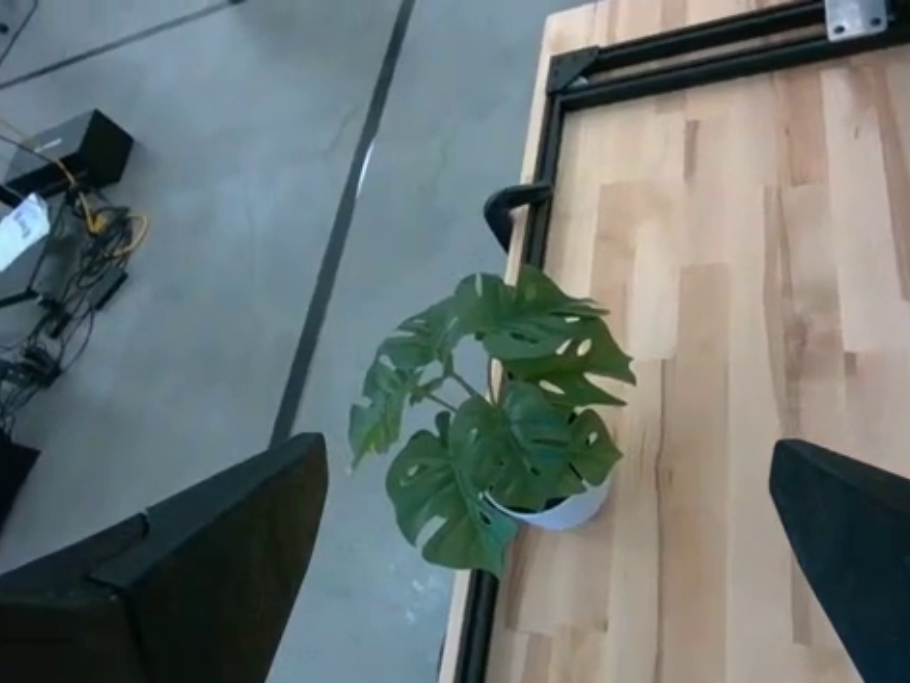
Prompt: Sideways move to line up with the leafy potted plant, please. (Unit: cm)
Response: 1.0cm left

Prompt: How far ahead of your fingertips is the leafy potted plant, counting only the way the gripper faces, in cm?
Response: Approx. 22.5cm

